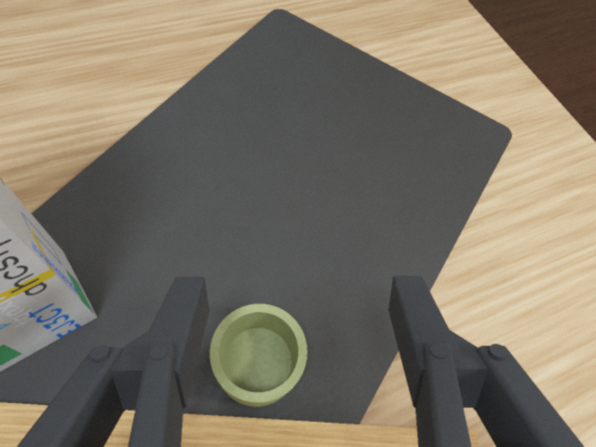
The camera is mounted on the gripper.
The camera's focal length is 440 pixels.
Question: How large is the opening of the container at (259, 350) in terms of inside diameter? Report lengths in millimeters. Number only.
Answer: 38

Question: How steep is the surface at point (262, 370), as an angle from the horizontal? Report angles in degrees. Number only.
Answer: 0

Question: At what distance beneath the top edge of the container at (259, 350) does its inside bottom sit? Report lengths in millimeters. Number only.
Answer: 25

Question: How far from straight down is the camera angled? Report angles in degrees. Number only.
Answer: 29

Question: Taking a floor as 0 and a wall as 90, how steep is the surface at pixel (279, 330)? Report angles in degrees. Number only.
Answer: 86

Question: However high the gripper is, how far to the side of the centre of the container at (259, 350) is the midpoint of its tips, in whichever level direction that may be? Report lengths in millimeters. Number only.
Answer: 11

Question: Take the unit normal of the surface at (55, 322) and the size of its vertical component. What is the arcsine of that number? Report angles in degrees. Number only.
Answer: 0

